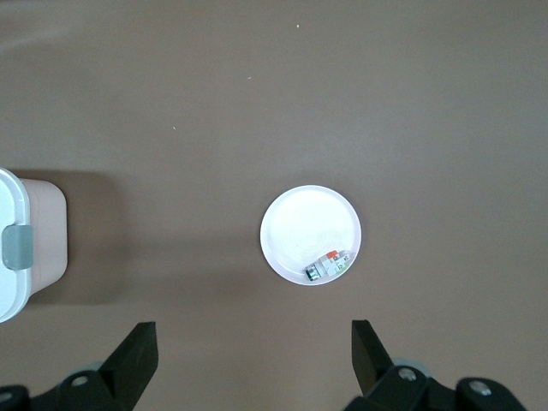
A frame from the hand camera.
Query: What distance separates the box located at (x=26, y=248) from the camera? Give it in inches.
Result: It's about 19.1 in away.
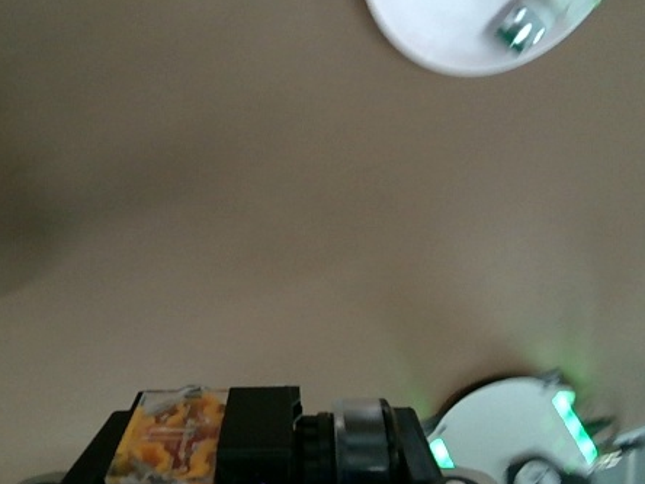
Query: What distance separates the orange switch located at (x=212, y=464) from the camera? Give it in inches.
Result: It's about 4.8 in away.
